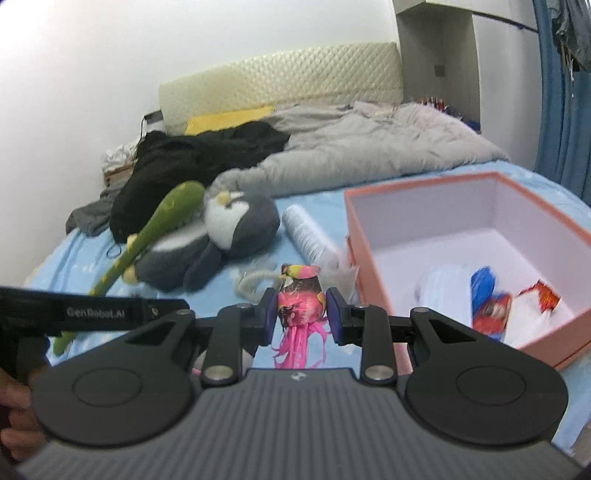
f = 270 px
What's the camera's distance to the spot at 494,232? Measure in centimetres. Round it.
The spot at 494,232 is at a depth of 44 centimetres.
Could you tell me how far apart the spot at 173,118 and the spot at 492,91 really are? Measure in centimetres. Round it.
The vector from the spot at 173,118 to the spot at 492,91 has a length of 236 centimetres.
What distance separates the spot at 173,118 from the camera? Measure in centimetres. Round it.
The depth of the spot at 173,118 is 183 centimetres.
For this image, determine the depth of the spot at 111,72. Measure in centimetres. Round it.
The estimated depth of the spot at 111,72 from the camera is 158 centimetres.
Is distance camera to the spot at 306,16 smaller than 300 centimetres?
Yes
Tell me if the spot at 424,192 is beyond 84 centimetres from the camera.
No
